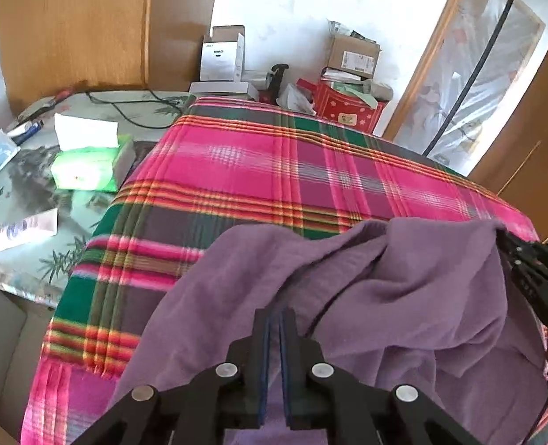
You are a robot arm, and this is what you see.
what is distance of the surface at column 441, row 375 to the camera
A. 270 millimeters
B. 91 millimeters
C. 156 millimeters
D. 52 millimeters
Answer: C
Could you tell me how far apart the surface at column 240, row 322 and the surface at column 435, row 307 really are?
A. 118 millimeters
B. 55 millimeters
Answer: A
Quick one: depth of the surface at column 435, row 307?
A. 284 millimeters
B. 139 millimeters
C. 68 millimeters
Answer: B
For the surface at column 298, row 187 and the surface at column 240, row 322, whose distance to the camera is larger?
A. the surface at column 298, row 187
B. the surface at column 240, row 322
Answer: A
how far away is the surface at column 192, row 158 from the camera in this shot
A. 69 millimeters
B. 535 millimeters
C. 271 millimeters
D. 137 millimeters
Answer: C
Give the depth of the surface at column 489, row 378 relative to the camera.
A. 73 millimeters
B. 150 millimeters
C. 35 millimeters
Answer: B
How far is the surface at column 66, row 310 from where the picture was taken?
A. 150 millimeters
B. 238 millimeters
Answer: A
